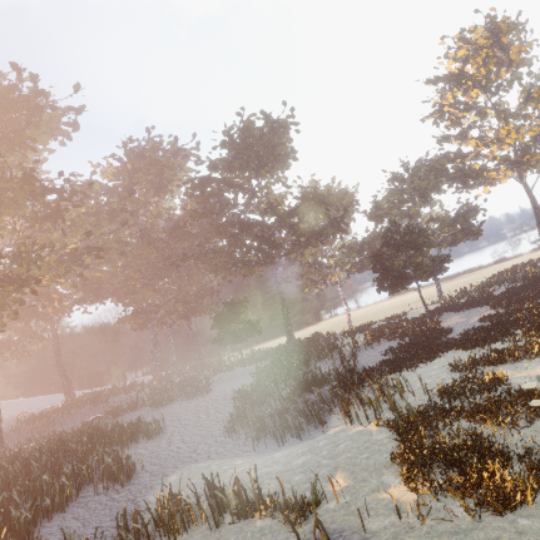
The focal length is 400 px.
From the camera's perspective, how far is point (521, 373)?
15191 millimetres

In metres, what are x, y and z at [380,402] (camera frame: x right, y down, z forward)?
(4.58, 5.36, 16.50)

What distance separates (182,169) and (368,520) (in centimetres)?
5731

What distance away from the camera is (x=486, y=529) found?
8.03 metres

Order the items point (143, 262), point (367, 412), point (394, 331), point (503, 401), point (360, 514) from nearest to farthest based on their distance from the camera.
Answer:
1. point (360, 514)
2. point (503, 401)
3. point (367, 412)
4. point (394, 331)
5. point (143, 262)

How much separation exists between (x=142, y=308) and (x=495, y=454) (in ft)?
178

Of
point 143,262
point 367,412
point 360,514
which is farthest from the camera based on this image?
point 143,262

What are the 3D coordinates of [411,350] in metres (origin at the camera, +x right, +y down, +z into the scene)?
(8.81, 4.85, 24.48)

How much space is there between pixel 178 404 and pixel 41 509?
19838mm

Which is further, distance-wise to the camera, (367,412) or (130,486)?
(130,486)

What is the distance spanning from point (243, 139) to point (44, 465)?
1335 inches

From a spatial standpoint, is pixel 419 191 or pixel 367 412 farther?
pixel 419 191

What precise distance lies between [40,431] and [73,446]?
2019cm

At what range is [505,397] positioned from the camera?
44.4 feet

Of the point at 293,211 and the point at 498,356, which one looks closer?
the point at 498,356

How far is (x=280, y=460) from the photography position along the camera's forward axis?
16144 mm

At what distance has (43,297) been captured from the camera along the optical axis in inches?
1987

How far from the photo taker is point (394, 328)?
3406 centimetres

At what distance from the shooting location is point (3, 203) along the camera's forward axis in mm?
29703

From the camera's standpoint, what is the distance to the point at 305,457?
49.6 feet

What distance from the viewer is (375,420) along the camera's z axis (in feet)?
51.3

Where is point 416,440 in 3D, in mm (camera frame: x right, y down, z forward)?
(4775, 5435, 12991)

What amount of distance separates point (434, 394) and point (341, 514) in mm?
7893
